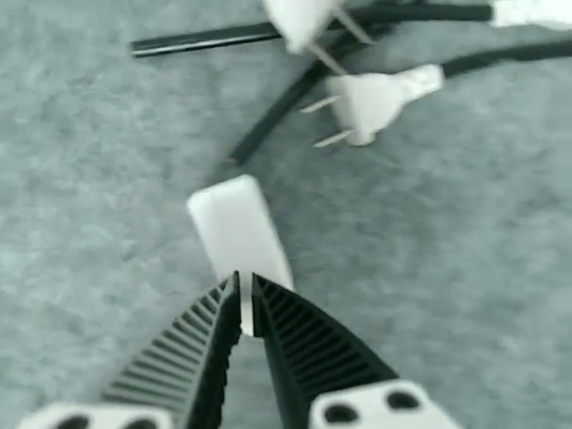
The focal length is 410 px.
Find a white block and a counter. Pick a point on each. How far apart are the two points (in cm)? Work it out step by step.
White block: at (234, 224), depth ≈ 13.2 cm
Counter: at (465, 269), depth ≈ 14.3 cm
Difference across the image ≈ 8.1 cm
Depth difference = 14.3 − 13.2 = 1.1 cm
Distance = √(difference across the image² + depth difference²) = √(8.1² + 1.1²) = 8.2 cm
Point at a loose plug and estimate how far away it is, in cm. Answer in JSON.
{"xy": [371, 99], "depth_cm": 12.4}
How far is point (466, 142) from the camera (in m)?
0.132
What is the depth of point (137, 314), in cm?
14.2
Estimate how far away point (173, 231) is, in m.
0.136
